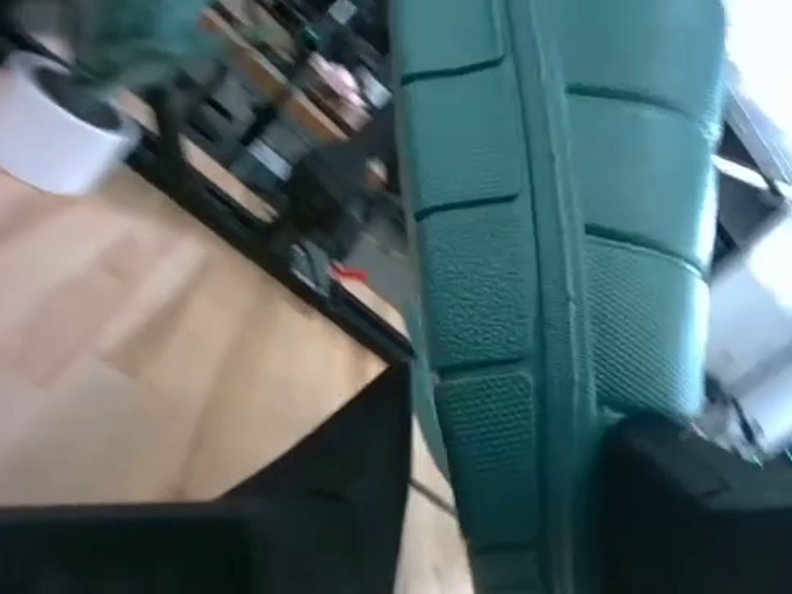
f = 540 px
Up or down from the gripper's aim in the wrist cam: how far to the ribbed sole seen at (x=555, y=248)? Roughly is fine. 33 mm up.
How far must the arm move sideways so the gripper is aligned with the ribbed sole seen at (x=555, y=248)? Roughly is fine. 6 mm right.
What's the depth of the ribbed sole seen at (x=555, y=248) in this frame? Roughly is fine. 82 mm.
